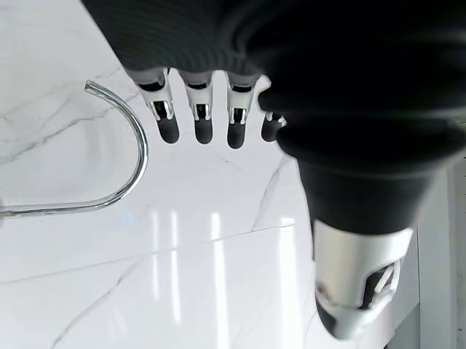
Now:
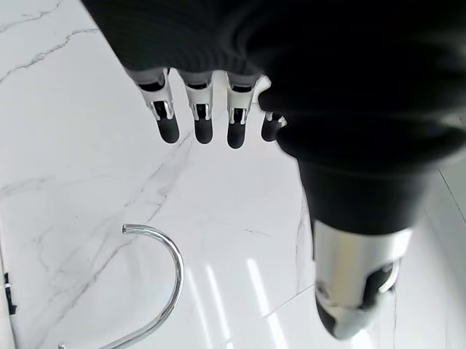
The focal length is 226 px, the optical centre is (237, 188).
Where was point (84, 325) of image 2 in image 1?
[21, 183]
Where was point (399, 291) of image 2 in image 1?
hidden
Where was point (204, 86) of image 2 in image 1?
on the gripper
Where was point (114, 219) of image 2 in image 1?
[79, 87]
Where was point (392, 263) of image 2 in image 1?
on the gripper
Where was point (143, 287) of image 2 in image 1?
[97, 170]
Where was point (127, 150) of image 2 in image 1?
hidden
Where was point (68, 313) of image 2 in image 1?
[5, 166]
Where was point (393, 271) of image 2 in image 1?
on the gripper
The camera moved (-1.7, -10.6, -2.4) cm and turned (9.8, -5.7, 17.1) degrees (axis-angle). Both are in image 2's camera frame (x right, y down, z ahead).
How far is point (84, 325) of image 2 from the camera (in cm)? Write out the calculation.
In image 1: (21, 183)
Lens distortion: small
With the camera's turn undone = (21, 183) rotated by (-9.8, 5.7, -17.1) degrees = (67, 278)
Parallax in y = 278 - 325 = -47 px
Pixels from centre = 278 - 188 = 90 px
Depth = (focal length * move down - pixels from centre * move ahead) / parallax = (226 * (-10.6) - 90 * (-2.4)) / (-47) = (-2395.6 - (-216)) / (-47) = -2179.6 / (-47) = 46.4 cm
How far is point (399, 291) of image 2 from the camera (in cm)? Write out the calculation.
In image 1: hidden, so can't triangulate
Depth ~ 87.4 cm
